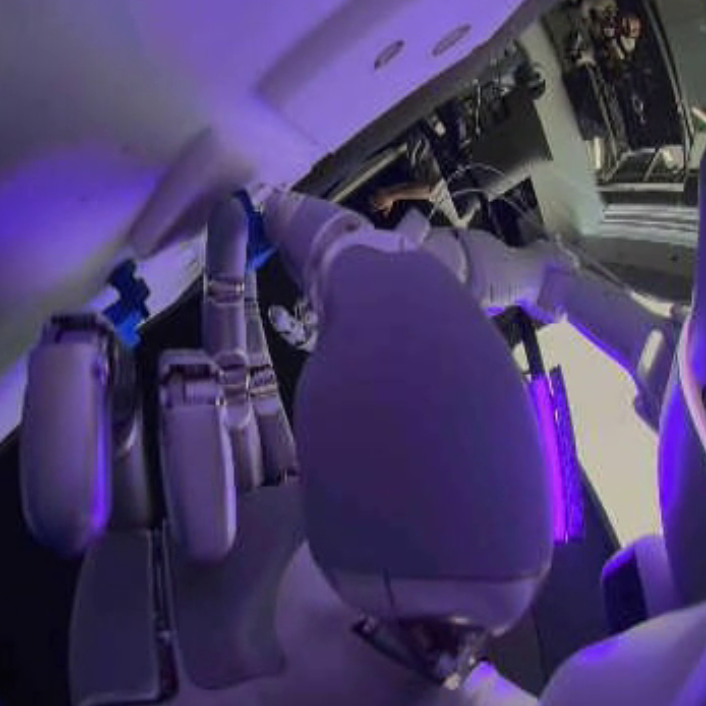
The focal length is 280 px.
Input: What's the length of the vector from the spot at 178,277 to the spot at 365,68? In inches, please.
Output: 7.6 inches
Input: Based on this photo, what's the distance between the spot at 255,129 and the spot at 324,104? In inches, please.
Output: 1.1 inches
Input: Work out how far the spot at 255,129 is from the camera's viewpoint. In inches, please.
Output: 3.1 inches
